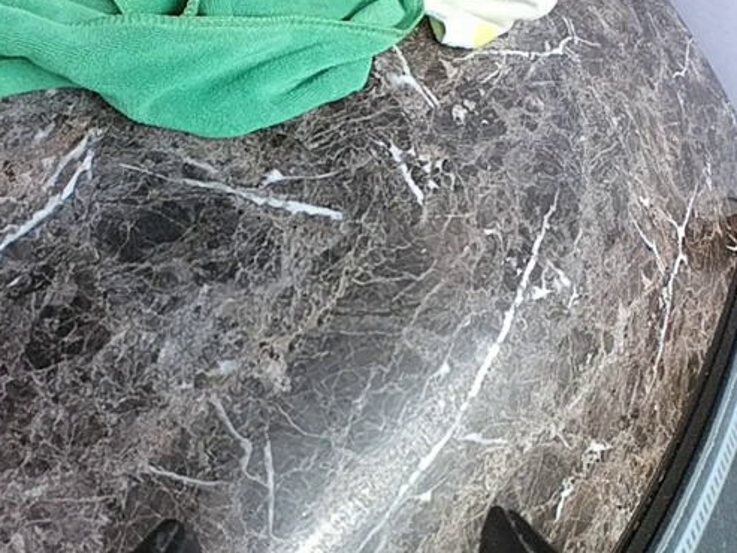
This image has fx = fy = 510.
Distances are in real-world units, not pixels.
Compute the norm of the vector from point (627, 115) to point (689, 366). It comes to 24.9 cm.
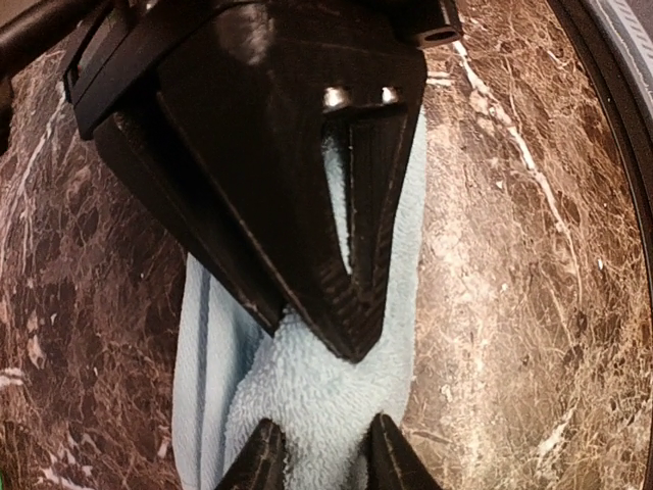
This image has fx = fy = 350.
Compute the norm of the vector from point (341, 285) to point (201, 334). It comes to 7.3 cm.
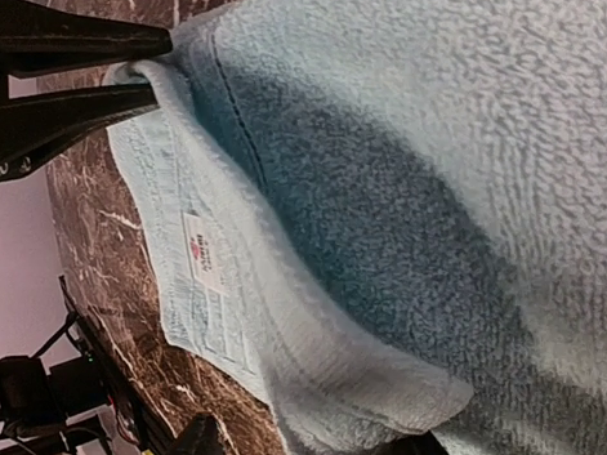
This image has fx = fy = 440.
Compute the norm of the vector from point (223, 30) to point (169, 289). It comes to 13.6 cm.
